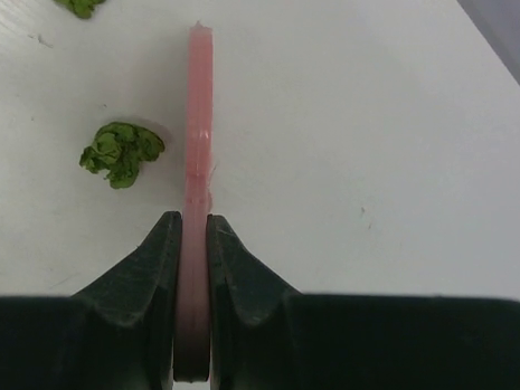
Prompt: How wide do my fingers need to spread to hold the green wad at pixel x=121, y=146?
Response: 1.2 inches

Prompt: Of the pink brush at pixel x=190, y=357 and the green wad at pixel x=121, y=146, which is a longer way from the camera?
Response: the green wad

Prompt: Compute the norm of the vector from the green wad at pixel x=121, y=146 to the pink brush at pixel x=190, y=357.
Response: 6.4 inches

